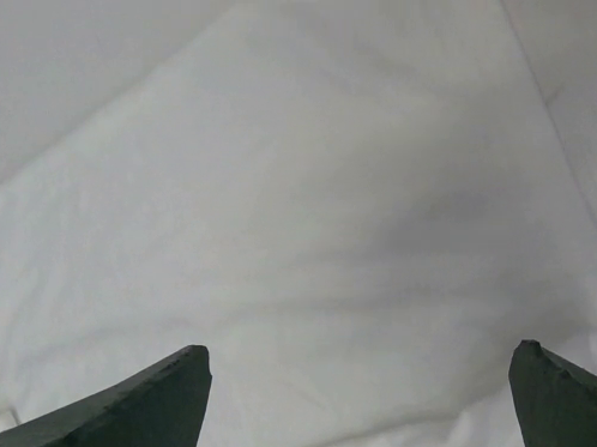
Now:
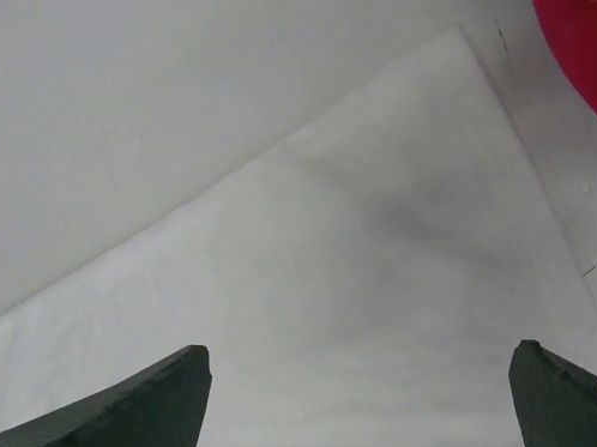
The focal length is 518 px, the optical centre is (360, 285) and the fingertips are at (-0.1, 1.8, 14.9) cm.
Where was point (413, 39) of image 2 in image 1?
out of view
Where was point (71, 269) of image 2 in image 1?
[59, 136]
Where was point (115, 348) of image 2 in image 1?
[101, 215]
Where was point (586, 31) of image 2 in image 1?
out of view
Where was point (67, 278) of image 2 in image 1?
[55, 146]
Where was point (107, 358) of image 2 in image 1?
[93, 226]
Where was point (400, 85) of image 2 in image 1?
out of view
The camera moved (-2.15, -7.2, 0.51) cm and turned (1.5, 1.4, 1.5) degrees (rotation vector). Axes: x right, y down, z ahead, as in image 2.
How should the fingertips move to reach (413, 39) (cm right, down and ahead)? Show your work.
Same point in image 1: out of view, so can't triangulate
Depth ~ 23.9 cm
Right of the camera = (x - centre x) * depth / focal length = (413 - 360) * 23.9 / 518 = 2.4 cm
Down from the camera = (y - centre y) * depth / focal length = (39 - 285) * 23.9 / 518 = -11.4 cm
From the fingertips = (right, down, depth) - fingertips = (2.4, -11.4, 23.9) - (-0.1, 1.8, 14.9) = (2.5, -13.2, 9.0) cm
Would closing now pinch that exact spot? no
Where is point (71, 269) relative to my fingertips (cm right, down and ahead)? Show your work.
Same point in image 1: (59, 136)
Lens distortion: small
Without the rotation = (59, 136) rotated by (-1.5, -1.4, -1.5) degrees = (40, 157)
Shift in y = 157 - 269 = -112 px
Pixels from centre = 157 - 285 = -128 px
Depth = (focal length * move down - pixels from centre * move ahead) / shift = (518 * (-7.2) - (-128) * 0.51) / (-112) = (-3729.6 - (-65.28)) / (-112) = -3664.32 / (-112) = 32.7 cm
Right of the camera = (x - centre x) * depth / focal length = (71 - 360) * 32.7 / 518 = -18.2 cm
Down from the camera = (y - centre y) * depth / focal length = (269 - 285) * 32.7 / 518 = -1.0 cm
From the fingertips = (right, down, depth) - fingertips = (-18.2, -1.0, 32.7) - (-0.1, 1.8, 14.9) = (-18.1, -2.8, 17.8) cm
Would closing now pinch that exact spot? no
